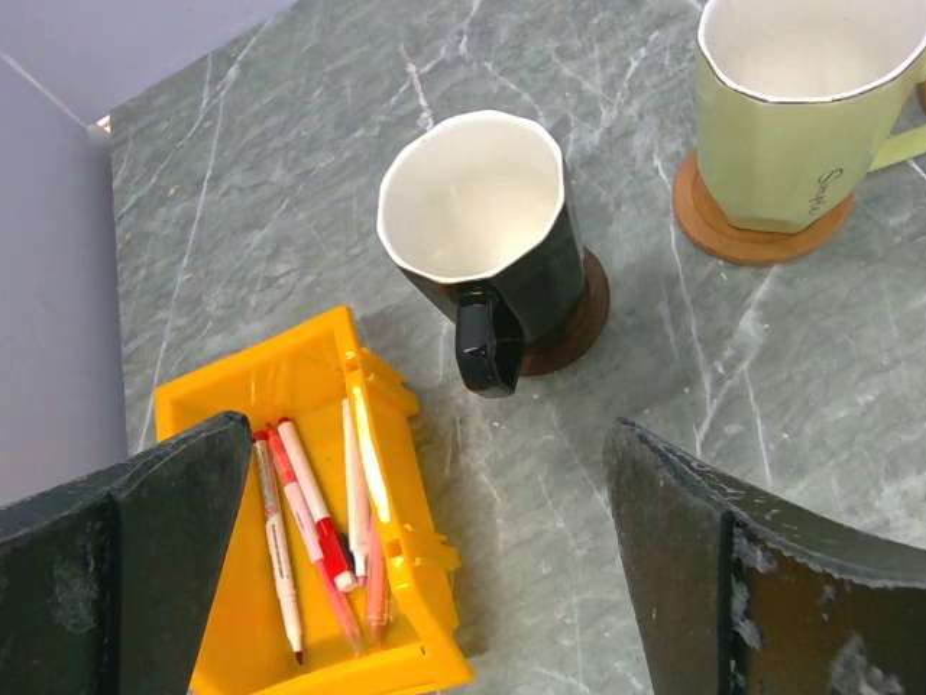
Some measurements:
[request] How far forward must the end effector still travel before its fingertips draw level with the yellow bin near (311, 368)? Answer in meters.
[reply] 0.127 m
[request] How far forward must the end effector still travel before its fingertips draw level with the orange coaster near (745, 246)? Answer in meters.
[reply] 0.172 m
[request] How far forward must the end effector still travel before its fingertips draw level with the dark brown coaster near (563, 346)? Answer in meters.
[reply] 0.140 m
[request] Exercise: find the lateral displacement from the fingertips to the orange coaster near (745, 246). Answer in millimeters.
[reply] right by 162 mm
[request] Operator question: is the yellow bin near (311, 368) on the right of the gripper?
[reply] nope
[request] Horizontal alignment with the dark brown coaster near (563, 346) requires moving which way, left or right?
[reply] right
